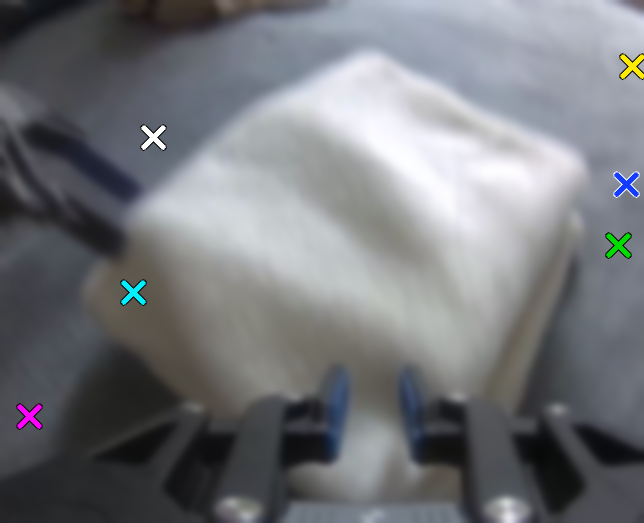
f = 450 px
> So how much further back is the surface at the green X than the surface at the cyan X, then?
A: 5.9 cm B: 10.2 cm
B
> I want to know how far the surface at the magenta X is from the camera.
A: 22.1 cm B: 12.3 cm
A
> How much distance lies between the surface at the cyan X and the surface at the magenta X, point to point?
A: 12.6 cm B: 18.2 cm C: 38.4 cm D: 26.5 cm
A
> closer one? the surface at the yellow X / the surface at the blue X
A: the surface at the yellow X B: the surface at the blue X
B
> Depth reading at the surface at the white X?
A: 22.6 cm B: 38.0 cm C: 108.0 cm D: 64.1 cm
B
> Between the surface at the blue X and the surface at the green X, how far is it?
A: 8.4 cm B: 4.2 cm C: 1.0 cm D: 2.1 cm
A
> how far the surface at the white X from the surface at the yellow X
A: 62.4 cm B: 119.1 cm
A
